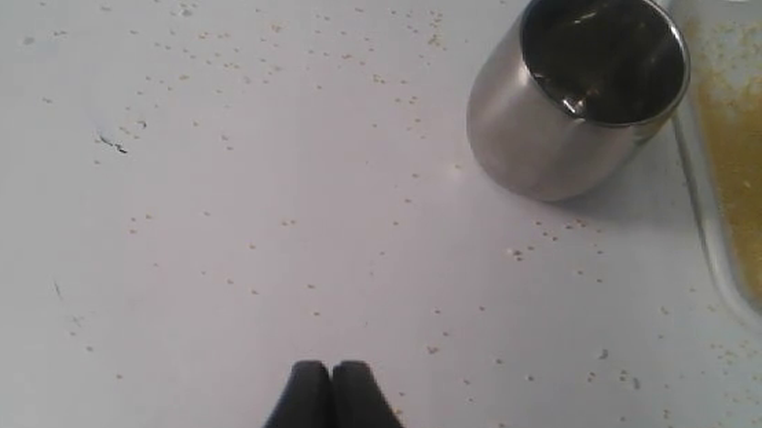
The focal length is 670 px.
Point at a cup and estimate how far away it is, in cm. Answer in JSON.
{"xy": [579, 86], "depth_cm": 29.9}
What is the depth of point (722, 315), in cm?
29.8
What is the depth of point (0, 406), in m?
0.255
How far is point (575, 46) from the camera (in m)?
0.287
